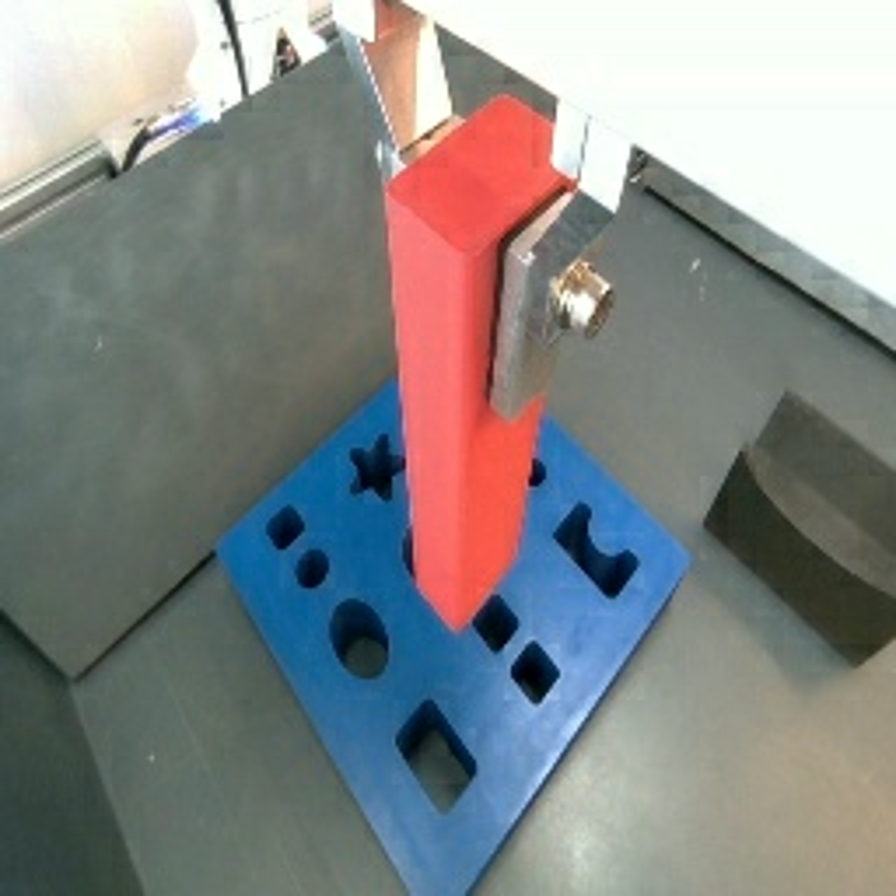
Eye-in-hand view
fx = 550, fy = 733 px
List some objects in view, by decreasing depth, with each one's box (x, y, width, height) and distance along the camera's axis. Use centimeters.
1. black curved block: [704, 396, 192, 266]; 37.9 cm
2. blue shape sorting board: [217, 385, 473, 511]; 35.9 cm

